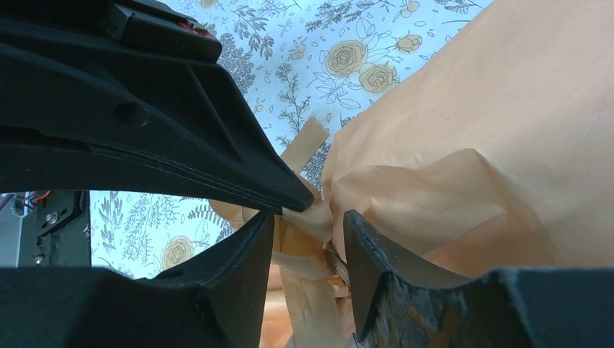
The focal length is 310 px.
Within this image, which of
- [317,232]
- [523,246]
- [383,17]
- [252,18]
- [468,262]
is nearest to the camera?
[523,246]

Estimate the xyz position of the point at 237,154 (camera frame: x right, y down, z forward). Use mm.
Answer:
(-30, -10, 129)

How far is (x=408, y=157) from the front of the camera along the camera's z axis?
130 mm

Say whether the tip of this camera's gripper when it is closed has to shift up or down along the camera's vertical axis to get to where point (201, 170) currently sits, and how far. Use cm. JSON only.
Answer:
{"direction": "up", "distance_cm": 2.1}

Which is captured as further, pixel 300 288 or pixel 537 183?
pixel 300 288

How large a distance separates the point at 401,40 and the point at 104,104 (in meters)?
0.239

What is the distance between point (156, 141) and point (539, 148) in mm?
122

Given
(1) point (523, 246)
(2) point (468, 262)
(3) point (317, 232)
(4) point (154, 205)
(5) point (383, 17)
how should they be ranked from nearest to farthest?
1. (1) point (523, 246)
2. (2) point (468, 262)
3. (3) point (317, 232)
4. (5) point (383, 17)
5. (4) point (154, 205)

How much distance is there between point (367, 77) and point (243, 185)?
0.181 m

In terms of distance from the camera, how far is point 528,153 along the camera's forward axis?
0.096m

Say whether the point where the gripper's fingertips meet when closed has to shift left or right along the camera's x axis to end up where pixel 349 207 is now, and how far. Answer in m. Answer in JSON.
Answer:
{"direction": "right", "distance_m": 0.021}

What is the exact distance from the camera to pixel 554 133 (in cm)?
9.4

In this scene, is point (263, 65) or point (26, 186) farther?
point (263, 65)

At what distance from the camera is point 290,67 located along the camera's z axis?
30.5 centimetres

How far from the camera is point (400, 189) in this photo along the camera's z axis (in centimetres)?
13.9

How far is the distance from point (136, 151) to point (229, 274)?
0.059 m

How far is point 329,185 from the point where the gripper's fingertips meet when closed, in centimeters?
3.2

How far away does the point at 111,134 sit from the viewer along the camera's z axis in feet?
0.316

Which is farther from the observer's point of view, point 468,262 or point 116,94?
point 468,262

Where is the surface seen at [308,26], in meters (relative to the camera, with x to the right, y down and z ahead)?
(-0.001, -0.151, 0.313)

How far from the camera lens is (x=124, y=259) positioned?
1.030 ft

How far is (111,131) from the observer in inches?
3.78

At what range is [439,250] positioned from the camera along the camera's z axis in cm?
13.6

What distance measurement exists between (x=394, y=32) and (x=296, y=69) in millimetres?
95

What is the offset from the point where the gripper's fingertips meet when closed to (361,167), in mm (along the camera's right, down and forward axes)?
(25, -23, -2)

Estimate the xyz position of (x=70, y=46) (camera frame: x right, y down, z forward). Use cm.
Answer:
(-6.9, -3.8, 8.9)

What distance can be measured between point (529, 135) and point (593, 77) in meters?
0.025
